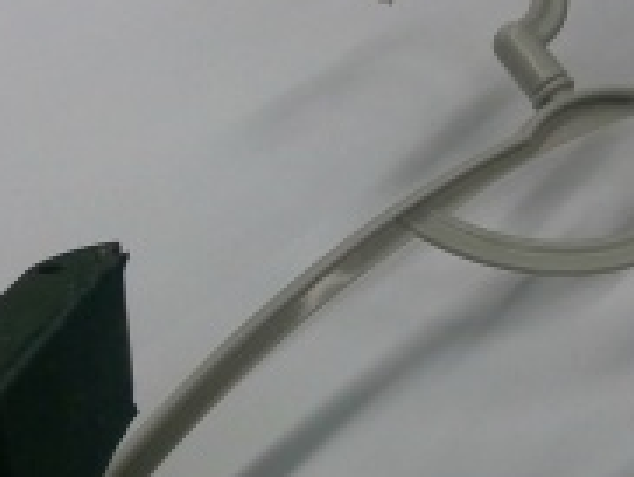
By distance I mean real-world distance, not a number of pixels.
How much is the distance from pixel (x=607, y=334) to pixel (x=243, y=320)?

About 4.2 inches.

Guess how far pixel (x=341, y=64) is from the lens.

About 13.0 inches.

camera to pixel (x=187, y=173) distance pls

About 11.2 inches.

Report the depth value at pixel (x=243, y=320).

About 9.1 inches.

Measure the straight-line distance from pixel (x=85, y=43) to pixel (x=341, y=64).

About 4.8 inches.

